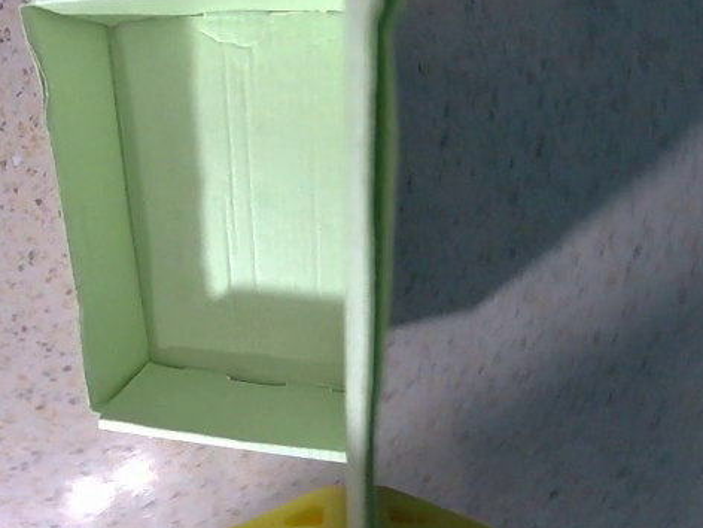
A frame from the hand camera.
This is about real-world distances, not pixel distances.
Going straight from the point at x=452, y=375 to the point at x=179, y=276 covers 12.2 cm.
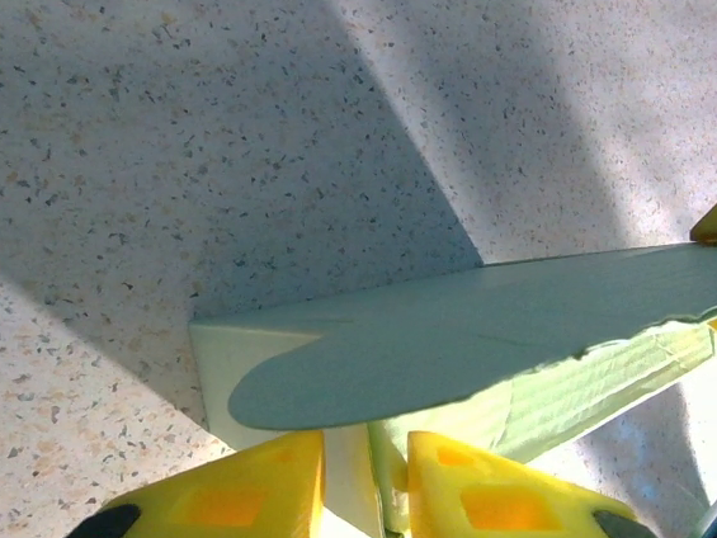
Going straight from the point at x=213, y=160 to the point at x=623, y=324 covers 14.3 cm.
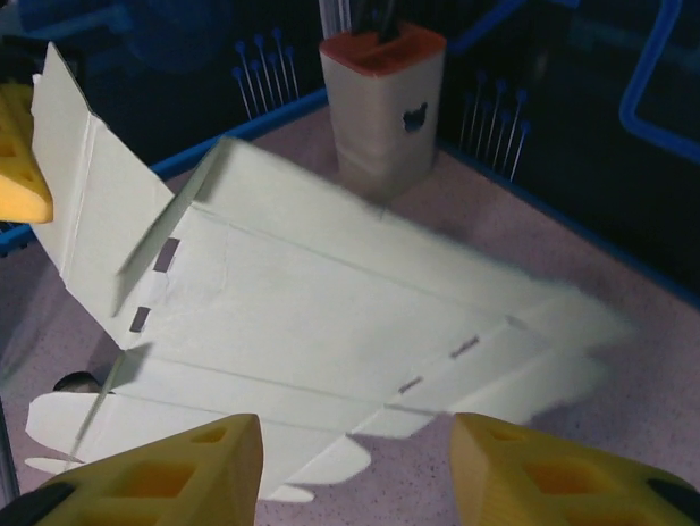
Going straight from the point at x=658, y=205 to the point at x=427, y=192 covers 29.7 cm.
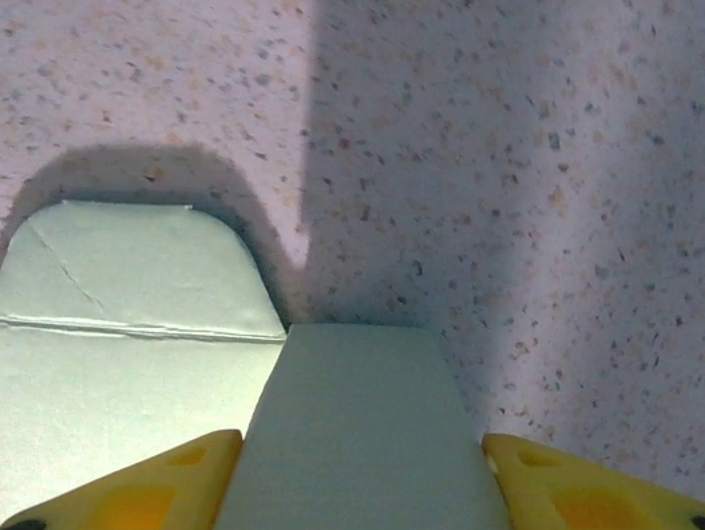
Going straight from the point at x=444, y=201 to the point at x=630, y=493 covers 9.7 cm.
